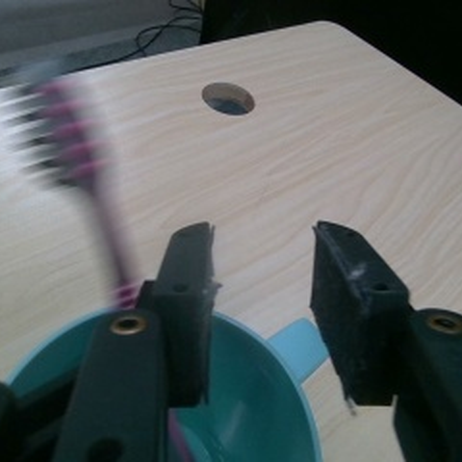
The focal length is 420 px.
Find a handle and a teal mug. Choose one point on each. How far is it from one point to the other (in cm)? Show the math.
Handle: at (299, 345), depth ≈ 14.0 cm
Teal mug: at (253, 424), depth ≈ 15.0 cm
Gap across the image ≈ 3.5 cm
Depth gap = 15.0 - 14.0 = 1.0 cm
Straight-line distance = √(gap across the image² + depth gap²) = √(3.5² + 1.0²) = 3.6 cm
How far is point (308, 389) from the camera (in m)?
0.23
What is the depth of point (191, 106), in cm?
36.1
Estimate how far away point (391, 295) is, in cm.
7.4
